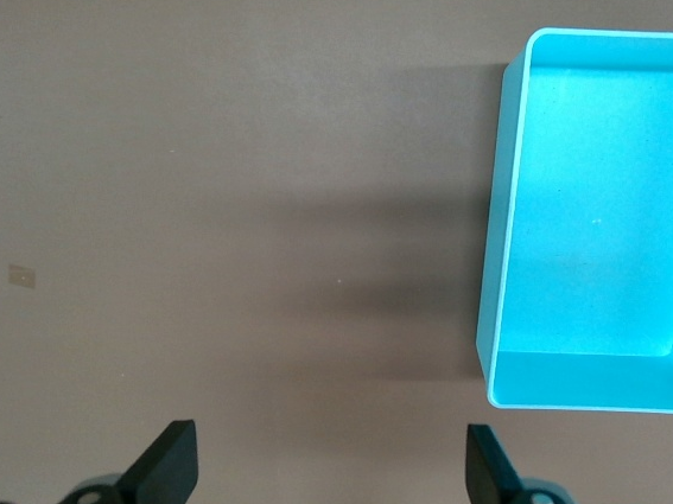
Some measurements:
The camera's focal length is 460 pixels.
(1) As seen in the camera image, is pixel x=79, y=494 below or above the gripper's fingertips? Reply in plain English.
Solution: In the camera image, pixel x=79, y=494 is below the gripper's fingertips.
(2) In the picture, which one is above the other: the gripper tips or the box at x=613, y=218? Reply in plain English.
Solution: In the picture, the box at x=613, y=218 is above the gripper tips.
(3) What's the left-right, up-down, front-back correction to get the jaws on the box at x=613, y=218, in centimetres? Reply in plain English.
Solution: It's 27.0 cm right, 7.5 cm up and 31.9 cm forward.
